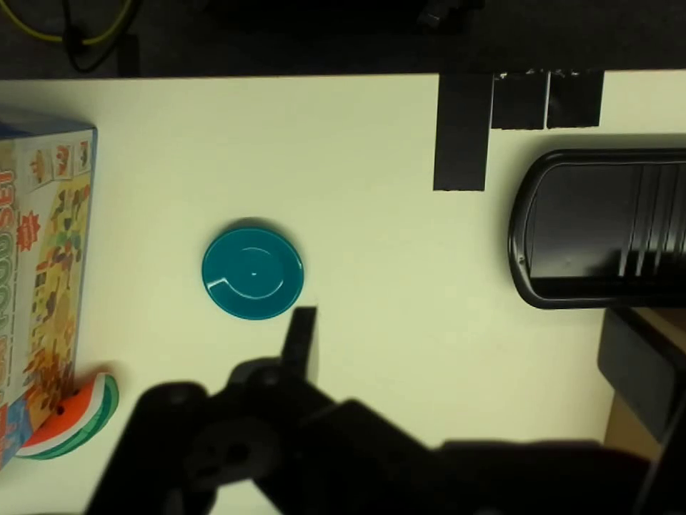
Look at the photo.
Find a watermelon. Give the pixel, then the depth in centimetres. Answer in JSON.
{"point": [81, 425], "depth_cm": 52.8}

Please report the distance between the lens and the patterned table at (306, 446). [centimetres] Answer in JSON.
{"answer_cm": null}

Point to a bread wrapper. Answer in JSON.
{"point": null}

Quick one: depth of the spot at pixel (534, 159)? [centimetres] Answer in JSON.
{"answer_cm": 49.3}

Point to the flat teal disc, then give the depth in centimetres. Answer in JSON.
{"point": [253, 274], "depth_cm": 52.1}

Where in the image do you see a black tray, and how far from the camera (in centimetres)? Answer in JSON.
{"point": [582, 222], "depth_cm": 50.6}

